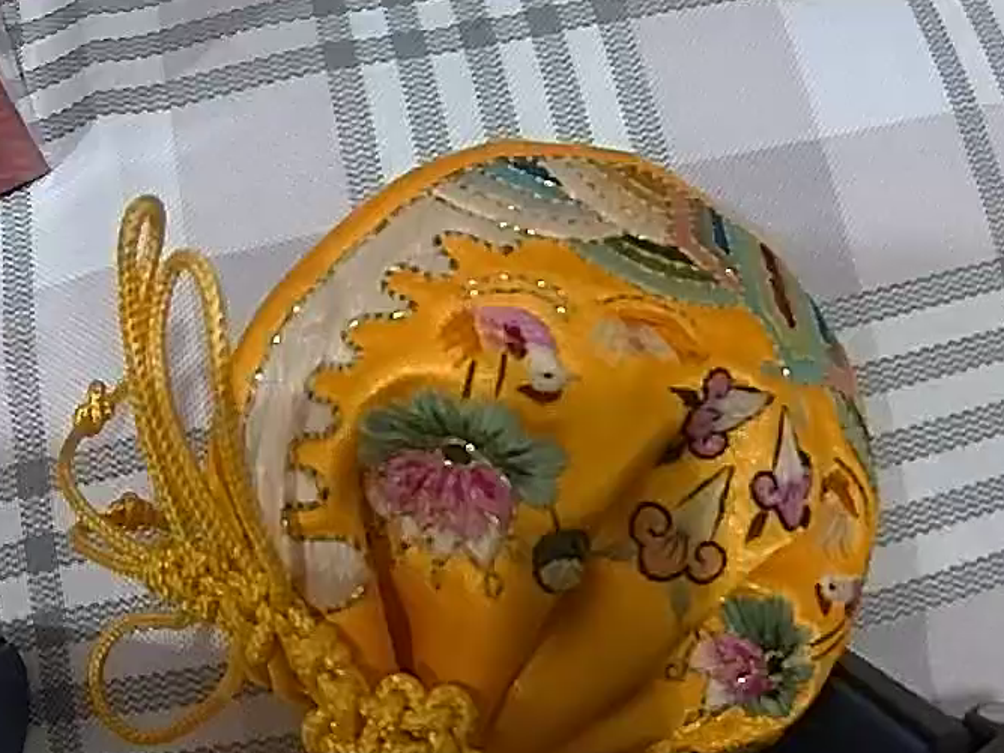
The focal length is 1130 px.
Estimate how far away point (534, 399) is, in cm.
10.0
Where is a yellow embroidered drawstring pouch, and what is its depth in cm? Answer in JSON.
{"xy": [525, 493], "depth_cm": 9.9}
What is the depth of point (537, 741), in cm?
10.4
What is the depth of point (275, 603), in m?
0.112
